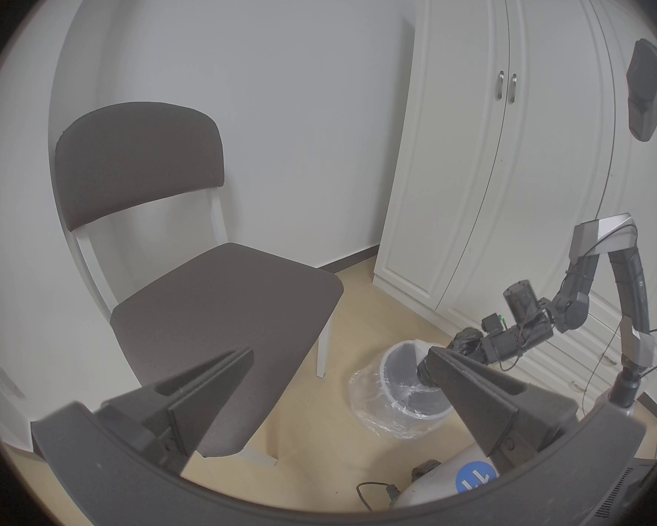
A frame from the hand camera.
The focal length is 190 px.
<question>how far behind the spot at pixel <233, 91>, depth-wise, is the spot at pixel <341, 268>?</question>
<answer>~79.1 cm</answer>
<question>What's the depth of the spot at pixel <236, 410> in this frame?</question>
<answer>~17.9 cm</answer>
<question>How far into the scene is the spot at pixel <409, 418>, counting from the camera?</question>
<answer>~34.0 cm</answer>
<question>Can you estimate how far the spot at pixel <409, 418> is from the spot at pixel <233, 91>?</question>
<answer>~100.1 cm</answer>
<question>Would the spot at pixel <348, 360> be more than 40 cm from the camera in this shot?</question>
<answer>yes</answer>
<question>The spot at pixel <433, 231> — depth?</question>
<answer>~73.6 cm</answer>
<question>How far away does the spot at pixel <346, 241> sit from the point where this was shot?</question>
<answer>~112.5 cm</answer>
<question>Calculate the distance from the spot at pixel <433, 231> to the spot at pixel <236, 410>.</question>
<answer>~84.3 cm</answer>
